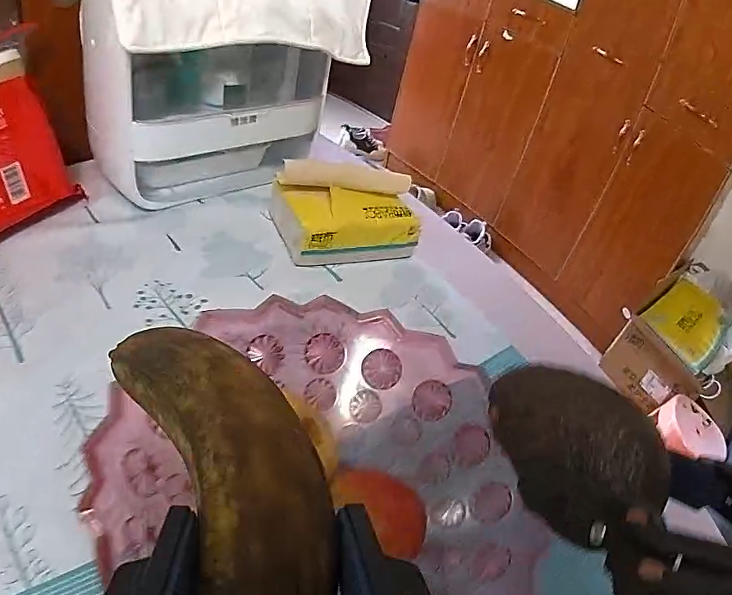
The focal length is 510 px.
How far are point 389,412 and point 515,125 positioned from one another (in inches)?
69.13

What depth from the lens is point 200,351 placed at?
129mm

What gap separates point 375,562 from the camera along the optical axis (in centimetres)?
8.9

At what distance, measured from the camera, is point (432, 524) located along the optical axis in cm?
30.5

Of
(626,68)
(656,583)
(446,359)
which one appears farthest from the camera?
(626,68)

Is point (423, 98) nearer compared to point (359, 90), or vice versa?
point (423, 98)

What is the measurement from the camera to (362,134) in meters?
2.449

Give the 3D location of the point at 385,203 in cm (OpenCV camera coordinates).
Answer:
(2.2, -9.8, 52.2)

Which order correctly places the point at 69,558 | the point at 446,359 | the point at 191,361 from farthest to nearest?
the point at 446,359 > the point at 69,558 > the point at 191,361

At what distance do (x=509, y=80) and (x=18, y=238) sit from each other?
5.918 feet

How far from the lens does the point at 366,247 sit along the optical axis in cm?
51.1

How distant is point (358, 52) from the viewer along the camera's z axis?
1.732 feet

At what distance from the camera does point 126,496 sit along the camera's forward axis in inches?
9.09

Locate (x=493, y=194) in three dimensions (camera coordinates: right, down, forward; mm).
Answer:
(531, -432, 2010)

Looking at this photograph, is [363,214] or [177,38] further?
[363,214]

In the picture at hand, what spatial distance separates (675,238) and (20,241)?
5.726ft

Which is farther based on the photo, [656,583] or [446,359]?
[446,359]

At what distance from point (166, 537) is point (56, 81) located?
1.942ft

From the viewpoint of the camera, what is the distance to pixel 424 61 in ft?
6.680

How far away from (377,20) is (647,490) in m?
3.082

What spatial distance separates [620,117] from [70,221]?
166.6 centimetres

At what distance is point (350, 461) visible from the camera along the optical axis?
1.116 feet

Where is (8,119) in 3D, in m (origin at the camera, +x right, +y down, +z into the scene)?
(-0.333, -0.197, 0.387)
